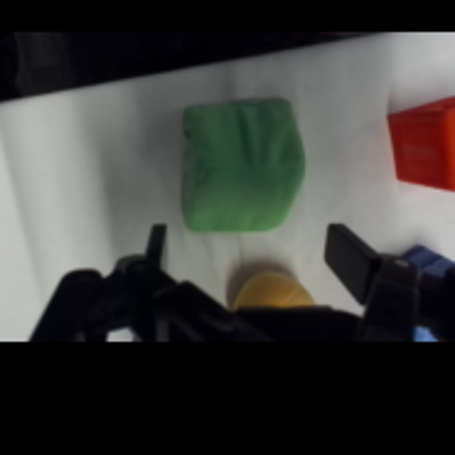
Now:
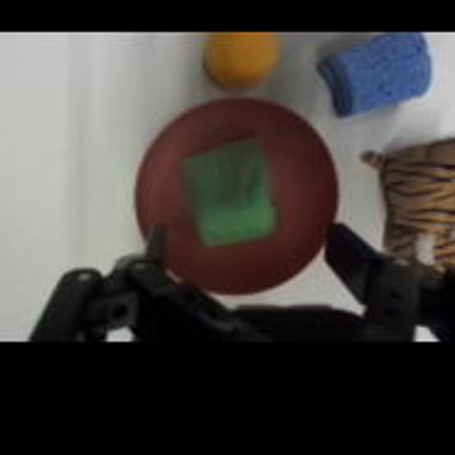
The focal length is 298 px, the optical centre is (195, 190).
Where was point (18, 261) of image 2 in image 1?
out of view
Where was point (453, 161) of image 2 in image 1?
out of view
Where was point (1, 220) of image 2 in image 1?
out of view
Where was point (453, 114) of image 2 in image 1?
out of view
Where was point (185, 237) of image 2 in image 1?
out of view
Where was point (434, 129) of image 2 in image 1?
out of view
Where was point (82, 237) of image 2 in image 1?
out of view
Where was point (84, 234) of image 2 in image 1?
out of view
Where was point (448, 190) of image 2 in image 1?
out of view
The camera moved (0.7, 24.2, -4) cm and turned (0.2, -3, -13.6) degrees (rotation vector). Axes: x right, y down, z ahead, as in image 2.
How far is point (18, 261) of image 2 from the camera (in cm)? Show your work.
Match in image 1: out of view, so can't triangulate
Estimated depth ≈ 33.6 cm
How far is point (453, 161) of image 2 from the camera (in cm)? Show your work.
Match in image 1: out of view, so can't triangulate
Estimated depth ≈ 24.5 cm
